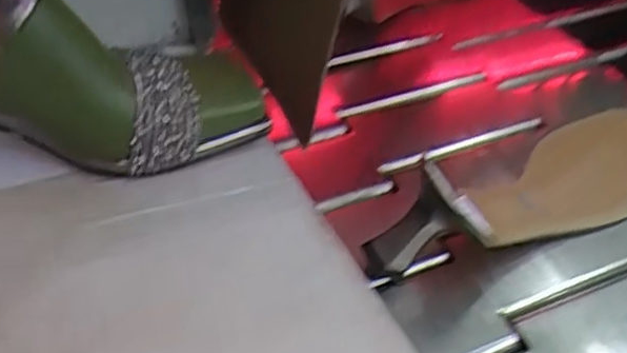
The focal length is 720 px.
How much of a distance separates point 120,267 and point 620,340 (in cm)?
24.9

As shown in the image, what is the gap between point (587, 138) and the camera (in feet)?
1.57

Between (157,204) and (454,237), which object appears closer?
(157,204)

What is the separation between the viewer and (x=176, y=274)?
32.4cm

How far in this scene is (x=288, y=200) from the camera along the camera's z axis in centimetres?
35.7

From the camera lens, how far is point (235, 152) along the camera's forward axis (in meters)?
0.38

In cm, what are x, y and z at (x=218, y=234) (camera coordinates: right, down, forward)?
(-4.5, 2.7, 34.5)

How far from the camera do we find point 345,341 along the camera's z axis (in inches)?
11.45

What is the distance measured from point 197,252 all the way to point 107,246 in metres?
0.04

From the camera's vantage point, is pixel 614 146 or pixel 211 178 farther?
pixel 614 146

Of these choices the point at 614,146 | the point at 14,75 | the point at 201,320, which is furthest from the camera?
the point at 614,146

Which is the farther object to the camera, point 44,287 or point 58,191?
point 58,191

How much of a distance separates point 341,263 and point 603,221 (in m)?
0.19

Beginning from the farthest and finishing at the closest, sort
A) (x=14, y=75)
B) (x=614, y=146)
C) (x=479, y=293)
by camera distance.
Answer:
1. (x=614, y=146)
2. (x=479, y=293)
3. (x=14, y=75)

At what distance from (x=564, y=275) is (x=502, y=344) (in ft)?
0.21

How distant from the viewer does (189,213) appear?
1.166 feet

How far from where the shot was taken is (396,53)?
1.939 feet

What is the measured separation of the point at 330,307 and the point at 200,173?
4.30 inches

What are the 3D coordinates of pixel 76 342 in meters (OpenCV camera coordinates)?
(-0.097, 0.068, 0.299)

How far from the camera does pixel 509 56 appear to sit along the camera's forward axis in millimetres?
610

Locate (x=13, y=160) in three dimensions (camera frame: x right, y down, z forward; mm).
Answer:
(-154, -8, 376)

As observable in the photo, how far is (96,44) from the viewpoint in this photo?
0.37m

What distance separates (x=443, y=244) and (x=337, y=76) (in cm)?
20.9
